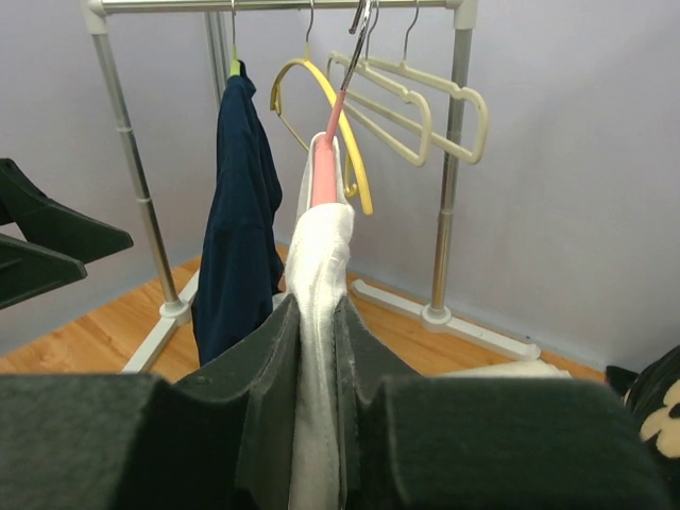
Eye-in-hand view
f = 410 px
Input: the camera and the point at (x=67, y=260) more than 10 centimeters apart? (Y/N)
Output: Y
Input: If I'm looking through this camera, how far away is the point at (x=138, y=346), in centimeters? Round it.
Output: 75 centimeters
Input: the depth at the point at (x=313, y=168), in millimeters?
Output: 210 millimeters
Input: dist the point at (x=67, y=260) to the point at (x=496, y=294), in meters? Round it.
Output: 0.72 meters
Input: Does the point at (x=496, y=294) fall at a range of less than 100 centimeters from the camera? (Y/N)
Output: Y
